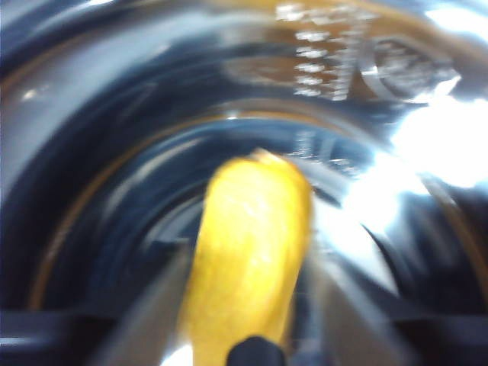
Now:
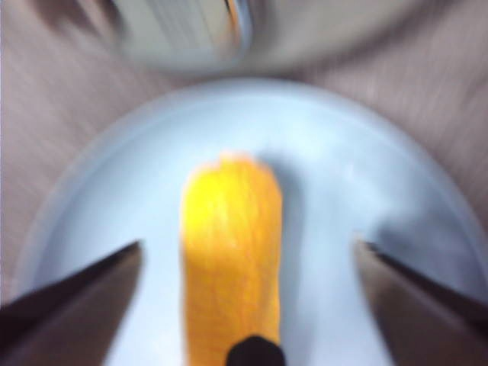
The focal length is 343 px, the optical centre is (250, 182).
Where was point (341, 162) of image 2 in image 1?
out of view
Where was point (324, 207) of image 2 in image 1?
out of view
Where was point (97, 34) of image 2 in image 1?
out of view
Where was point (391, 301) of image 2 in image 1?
on the gripper
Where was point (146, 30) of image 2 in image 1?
out of view
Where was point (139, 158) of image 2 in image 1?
out of view
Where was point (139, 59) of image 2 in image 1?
out of view
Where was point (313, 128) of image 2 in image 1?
out of view
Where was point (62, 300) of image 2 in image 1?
on the gripper
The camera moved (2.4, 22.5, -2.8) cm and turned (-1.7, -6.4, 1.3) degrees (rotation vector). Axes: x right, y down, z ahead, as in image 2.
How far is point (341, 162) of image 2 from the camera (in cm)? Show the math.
Match in image 1: out of view, so can't triangulate
Depth by eye ≈ 15.6 cm
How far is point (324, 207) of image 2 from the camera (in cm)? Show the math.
Match in image 1: out of view, so can't triangulate
Depth by eye ≈ 15.8 cm
